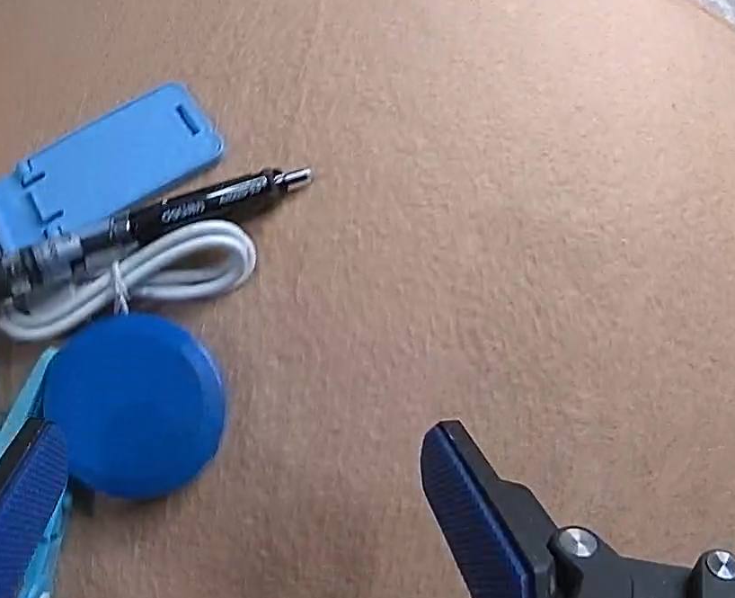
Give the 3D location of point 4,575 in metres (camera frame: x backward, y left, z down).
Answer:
(-0.067, 0.055, 0.046)

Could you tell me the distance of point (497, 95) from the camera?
0.20 m

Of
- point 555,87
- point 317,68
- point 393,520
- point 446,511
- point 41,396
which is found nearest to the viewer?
point 446,511

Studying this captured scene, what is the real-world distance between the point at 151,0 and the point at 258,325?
0.462 feet

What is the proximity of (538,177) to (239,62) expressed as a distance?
116 millimetres

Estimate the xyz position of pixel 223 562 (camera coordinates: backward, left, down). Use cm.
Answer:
(-13.8, 3.7, 7.4)

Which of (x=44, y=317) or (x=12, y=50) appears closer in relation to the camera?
(x=44, y=317)

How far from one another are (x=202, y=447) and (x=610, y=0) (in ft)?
0.91

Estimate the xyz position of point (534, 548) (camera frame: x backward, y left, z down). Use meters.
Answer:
(-0.079, -0.028, 0.038)

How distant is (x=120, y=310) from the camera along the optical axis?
14.1cm

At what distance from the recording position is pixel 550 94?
8.17 inches

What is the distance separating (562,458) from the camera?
16.6cm

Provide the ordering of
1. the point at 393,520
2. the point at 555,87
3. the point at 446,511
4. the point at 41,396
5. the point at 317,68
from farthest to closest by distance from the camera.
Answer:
the point at 555,87 > the point at 317,68 > the point at 393,520 > the point at 41,396 > the point at 446,511

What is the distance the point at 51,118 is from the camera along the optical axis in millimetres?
165

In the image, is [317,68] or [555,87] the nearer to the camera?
[317,68]

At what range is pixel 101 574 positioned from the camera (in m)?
0.13

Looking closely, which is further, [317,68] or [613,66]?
[613,66]

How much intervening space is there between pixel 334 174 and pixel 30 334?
0.349 feet

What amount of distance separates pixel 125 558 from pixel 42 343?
0.224 feet

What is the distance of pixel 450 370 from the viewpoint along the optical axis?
166 mm

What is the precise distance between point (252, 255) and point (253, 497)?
0.07 meters

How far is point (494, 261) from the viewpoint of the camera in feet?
0.59

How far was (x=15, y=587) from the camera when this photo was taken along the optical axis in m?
0.07
